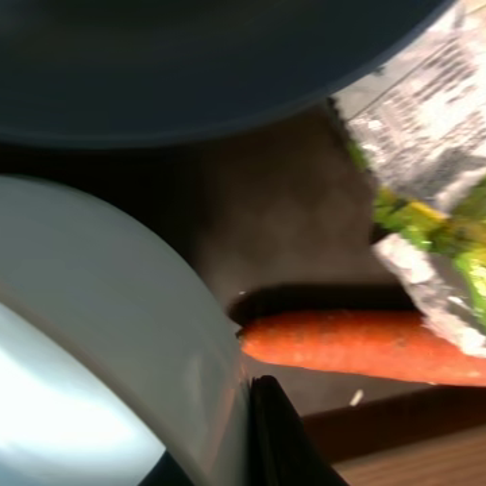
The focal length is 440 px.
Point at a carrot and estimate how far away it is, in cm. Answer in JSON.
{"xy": [371, 343], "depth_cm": 13.9}
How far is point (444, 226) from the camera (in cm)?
11.9
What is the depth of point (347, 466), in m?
0.170
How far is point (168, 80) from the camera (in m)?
0.101
